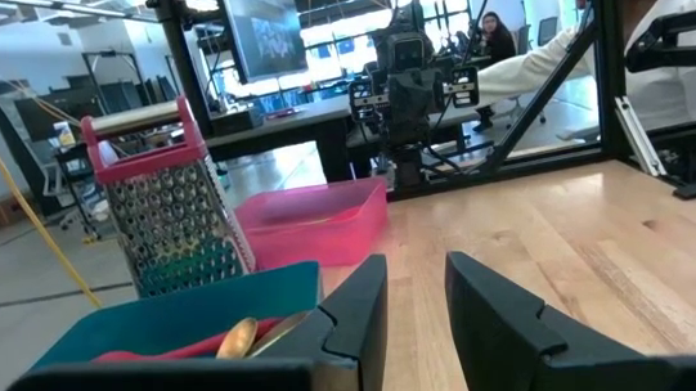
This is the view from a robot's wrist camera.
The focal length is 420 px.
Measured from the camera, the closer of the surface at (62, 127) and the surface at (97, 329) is the surface at (97, 329).
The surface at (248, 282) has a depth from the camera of 0.437 m.
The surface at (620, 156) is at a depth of 0.684 m.
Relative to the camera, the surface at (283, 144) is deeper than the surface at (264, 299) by 0.695 m.
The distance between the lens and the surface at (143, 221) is 0.447 m.
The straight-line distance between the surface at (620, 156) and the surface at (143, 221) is 0.728 m.
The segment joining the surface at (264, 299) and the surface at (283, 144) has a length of 0.741 m.
